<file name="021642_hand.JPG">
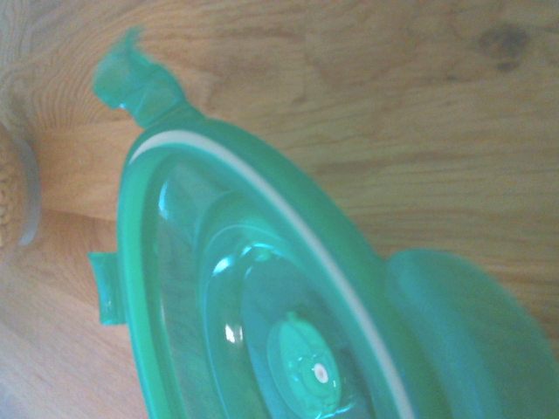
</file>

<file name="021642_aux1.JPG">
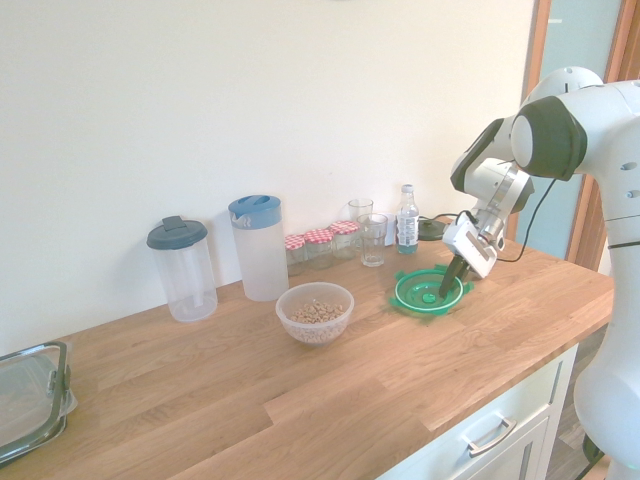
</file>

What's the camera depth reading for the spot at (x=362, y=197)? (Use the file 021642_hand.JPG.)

15.3 cm

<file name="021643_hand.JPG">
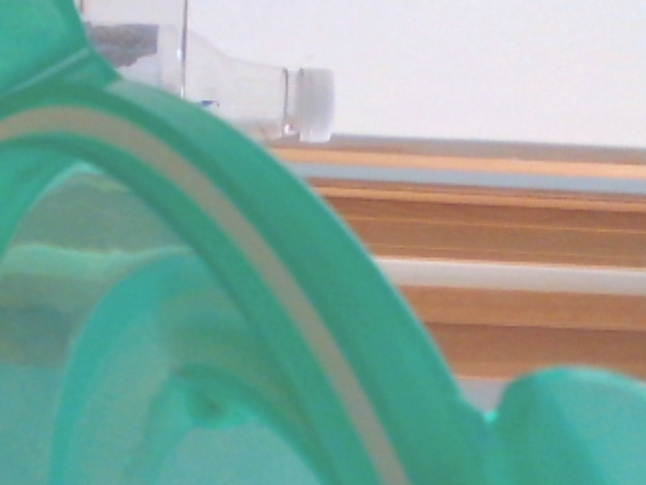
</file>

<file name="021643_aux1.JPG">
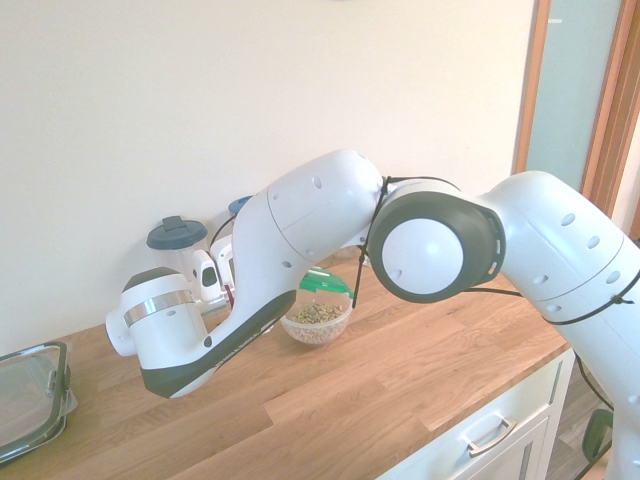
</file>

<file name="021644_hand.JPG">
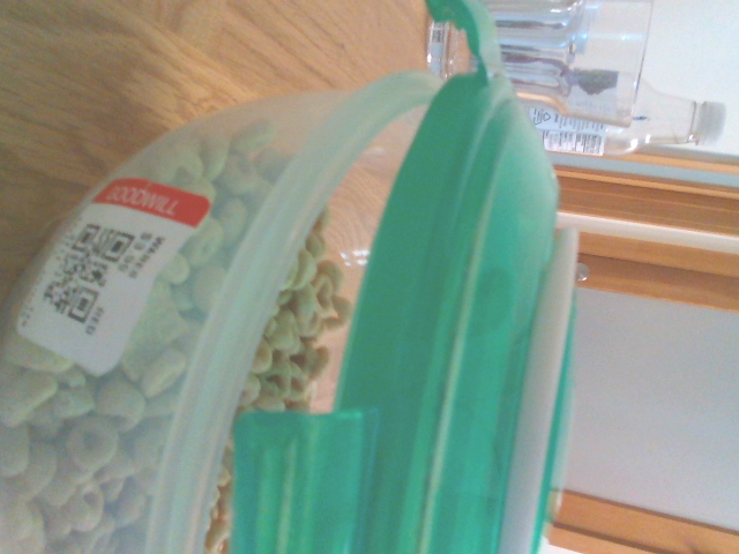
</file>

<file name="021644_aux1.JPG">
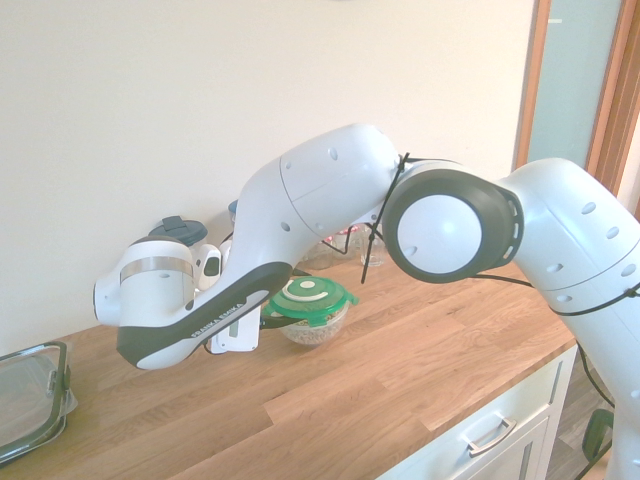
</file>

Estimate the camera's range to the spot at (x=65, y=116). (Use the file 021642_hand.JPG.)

30.2 cm

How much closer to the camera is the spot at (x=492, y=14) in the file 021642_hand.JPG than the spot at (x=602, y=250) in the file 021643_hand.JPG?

288.6 cm

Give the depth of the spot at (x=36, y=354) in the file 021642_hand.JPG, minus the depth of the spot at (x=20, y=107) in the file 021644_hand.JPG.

19.1 cm

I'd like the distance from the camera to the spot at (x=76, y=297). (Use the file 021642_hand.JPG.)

30.3 cm

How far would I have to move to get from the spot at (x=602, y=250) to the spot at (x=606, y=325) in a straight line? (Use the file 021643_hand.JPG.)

29.8 cm

